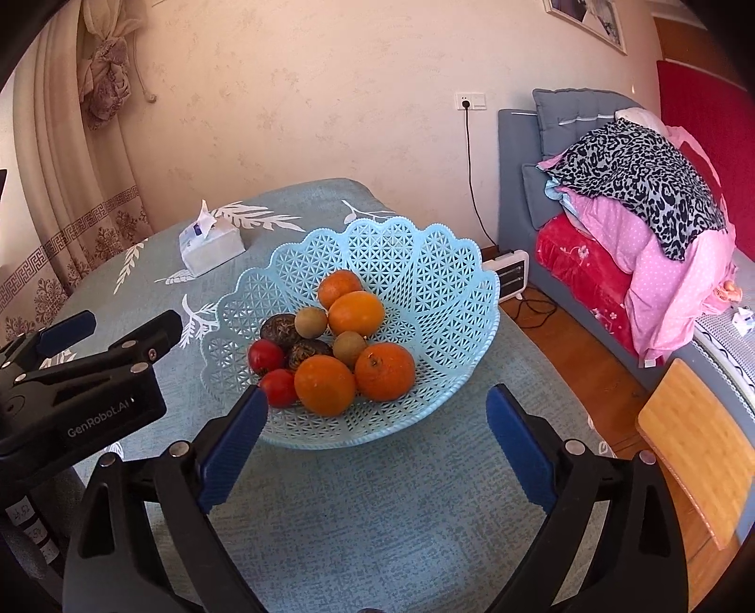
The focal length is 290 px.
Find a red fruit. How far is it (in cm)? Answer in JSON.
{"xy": [276, 384], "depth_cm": 17.5}
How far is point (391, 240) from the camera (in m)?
0.265
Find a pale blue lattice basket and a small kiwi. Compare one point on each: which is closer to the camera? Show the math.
Pale blue lattice basket: at (431, 284), depth ≈ 24.0 cm
Small kiwi: at (310, 322), depth ≈ 21.1 cm
Comparison: 21.1 < 24.0
Closer to the camera: small kiwi
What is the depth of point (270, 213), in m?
0.499
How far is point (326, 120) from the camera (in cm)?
98.3
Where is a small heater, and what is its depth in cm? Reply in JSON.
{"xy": [512, 267], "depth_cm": 120.7}
